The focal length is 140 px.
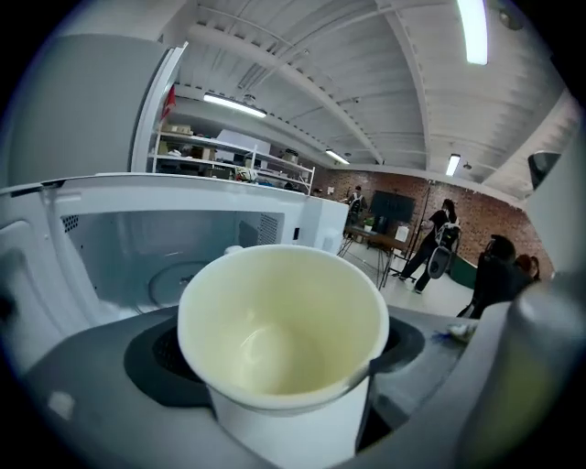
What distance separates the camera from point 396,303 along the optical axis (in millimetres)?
1395

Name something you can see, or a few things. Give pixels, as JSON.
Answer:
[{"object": "pale yellow cup", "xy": [285, 343]}]

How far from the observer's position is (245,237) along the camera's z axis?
1.080 feet
